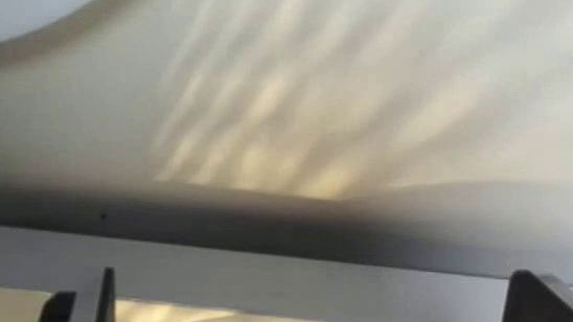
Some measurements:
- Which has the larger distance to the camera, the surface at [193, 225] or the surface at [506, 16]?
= surface at [193, 225]
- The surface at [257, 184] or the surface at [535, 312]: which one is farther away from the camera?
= surface at [257, 184]
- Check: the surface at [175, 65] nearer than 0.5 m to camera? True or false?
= True.
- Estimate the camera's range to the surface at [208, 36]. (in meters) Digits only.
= 0.218
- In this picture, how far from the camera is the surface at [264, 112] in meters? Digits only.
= 0.240
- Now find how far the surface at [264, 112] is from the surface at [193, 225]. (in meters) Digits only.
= 0.062
